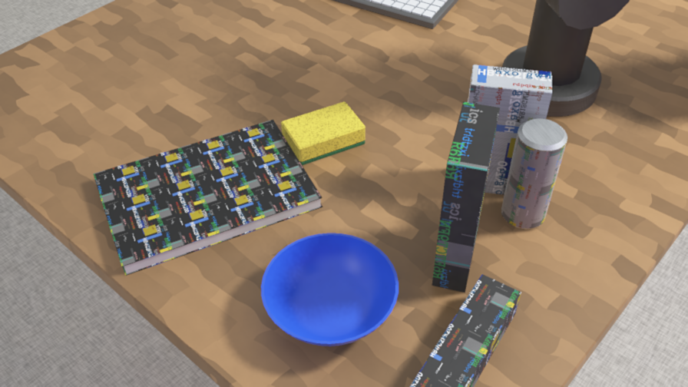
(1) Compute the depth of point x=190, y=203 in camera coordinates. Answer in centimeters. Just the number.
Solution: 85.1
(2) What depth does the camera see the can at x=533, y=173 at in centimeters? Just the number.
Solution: 76.7
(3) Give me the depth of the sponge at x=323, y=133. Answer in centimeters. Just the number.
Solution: 91.8
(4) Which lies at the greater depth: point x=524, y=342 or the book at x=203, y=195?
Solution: book at x=203, y=195
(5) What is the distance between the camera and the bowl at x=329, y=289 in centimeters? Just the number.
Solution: 77.3
